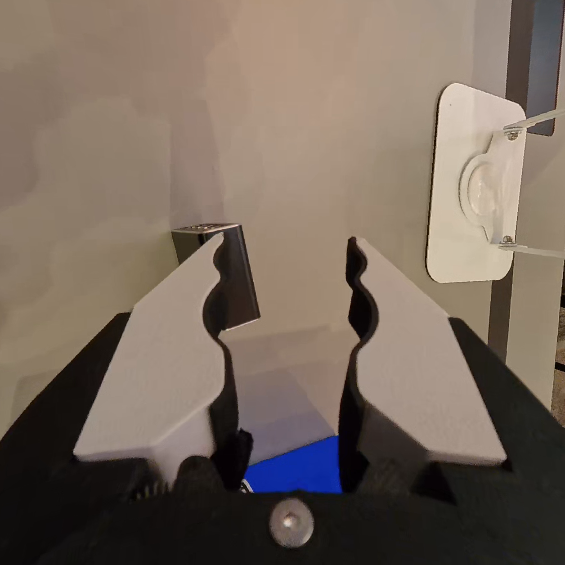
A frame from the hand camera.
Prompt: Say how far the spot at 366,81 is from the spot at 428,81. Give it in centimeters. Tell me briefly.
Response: Roughly 8.8 centimeters in a straight line.

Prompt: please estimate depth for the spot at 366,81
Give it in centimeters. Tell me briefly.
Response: It's 34.6 centimeters away.

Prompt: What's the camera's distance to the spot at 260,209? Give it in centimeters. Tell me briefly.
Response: It's 31.4 centimeters away.

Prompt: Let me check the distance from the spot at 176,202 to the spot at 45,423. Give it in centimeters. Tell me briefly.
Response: They're about 23.5 centimeters apart.

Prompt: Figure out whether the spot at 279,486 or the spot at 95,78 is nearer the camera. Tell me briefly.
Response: That would be the spot at 95,78.

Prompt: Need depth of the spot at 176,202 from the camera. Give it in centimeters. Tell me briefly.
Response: It's about 28.1 centimeters away.

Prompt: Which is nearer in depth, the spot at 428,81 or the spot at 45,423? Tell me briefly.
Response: Should be the spot at 45,423.

